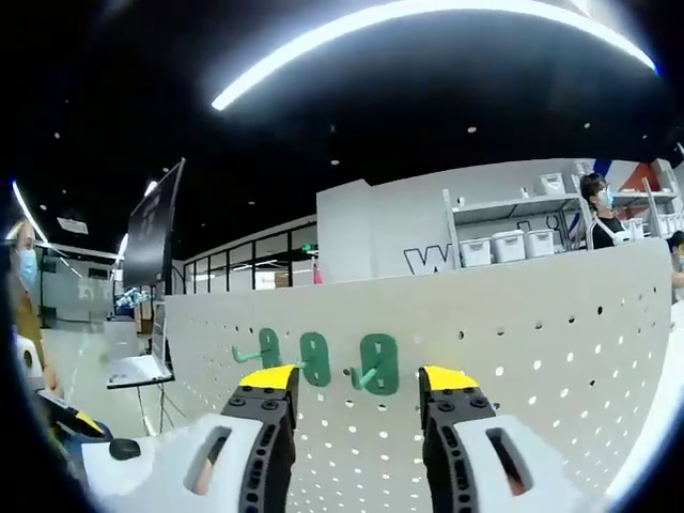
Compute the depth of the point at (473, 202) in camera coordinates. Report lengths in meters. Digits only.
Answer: 2.373
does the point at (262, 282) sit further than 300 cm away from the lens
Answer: Yes
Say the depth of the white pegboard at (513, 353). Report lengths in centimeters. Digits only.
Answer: 10.3
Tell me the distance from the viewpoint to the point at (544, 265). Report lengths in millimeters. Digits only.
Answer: 101
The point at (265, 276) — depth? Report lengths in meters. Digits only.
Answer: 4.199
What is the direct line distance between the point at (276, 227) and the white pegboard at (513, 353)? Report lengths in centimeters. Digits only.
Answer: 439.4
